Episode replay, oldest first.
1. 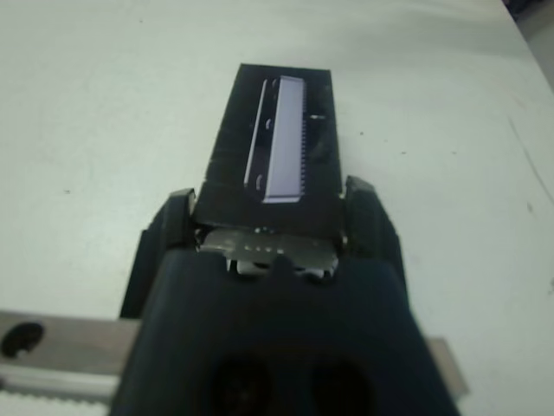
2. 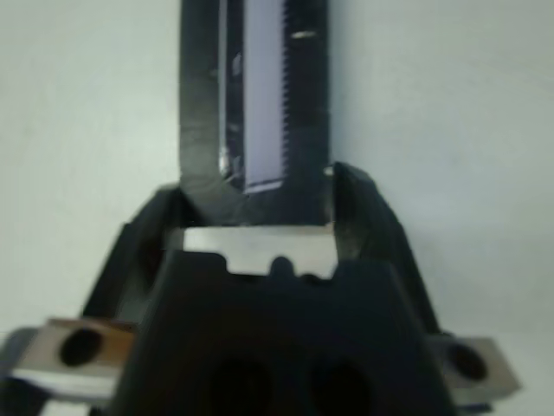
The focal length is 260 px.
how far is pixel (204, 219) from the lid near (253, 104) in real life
4.5 centimeters
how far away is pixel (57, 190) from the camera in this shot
12.7 centimeters
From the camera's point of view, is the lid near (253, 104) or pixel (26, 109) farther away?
Pixel (26, 109)
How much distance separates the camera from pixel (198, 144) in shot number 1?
18.1 centimeters
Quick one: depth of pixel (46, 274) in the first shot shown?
14.3 centimeters
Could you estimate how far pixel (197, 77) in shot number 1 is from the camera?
21.2 centimeters
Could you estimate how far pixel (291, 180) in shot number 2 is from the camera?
9.0 centimeters
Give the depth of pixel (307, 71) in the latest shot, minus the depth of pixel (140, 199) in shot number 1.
-7.3 centimeters
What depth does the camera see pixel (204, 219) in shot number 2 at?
9.3 centimeters
